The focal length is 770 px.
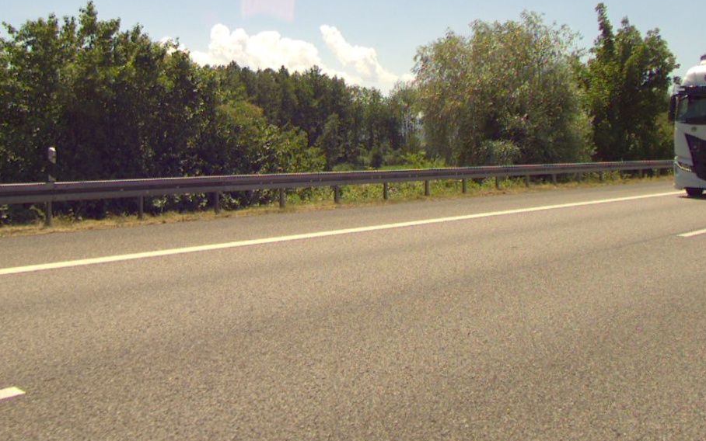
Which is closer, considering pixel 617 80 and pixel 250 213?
pixel 250 213

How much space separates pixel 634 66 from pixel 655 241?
30.3 metres

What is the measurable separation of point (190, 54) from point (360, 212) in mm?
6687

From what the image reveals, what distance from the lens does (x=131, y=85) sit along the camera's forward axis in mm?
17382

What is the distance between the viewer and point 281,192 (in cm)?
2022

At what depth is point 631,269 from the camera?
9.70 m

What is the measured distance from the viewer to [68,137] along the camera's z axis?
15.6 meters

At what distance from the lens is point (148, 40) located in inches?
647

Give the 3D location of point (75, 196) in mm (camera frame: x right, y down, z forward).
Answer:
(-4782, -360, 12768)

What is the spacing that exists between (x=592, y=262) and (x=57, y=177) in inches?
323

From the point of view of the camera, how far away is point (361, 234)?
12.4m

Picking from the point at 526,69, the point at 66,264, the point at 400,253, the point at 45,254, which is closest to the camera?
the point at 66,264

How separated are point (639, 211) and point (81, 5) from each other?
41.4 feet

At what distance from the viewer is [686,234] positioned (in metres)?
13.3

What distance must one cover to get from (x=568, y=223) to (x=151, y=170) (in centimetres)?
862

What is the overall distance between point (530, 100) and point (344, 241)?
2266cm

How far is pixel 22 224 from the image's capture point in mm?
12057

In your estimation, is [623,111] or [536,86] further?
[623,111]

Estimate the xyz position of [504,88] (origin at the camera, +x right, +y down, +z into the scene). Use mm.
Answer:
(6013, -5253, 32862)

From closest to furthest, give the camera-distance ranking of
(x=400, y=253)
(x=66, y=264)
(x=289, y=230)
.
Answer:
(x=66, y=264), (x=400, y=253), (x=289, y=230)

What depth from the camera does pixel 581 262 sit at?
400 inches

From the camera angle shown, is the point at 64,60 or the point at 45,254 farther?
the point at 64,60

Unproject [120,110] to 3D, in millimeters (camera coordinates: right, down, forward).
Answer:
(-5115, -2311, 16419)
